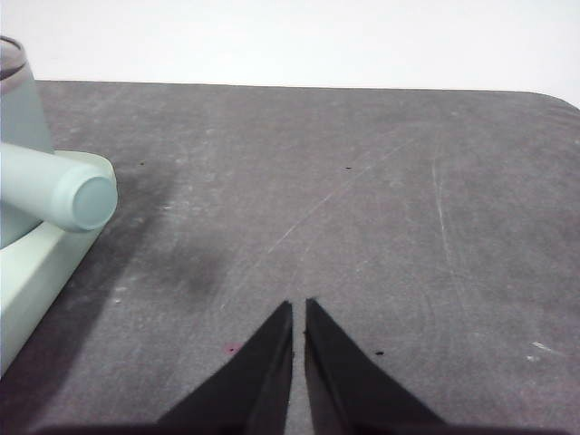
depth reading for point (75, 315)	26.7 centimeters
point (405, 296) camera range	29.1 centimeters
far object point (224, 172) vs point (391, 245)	point (224, 172)
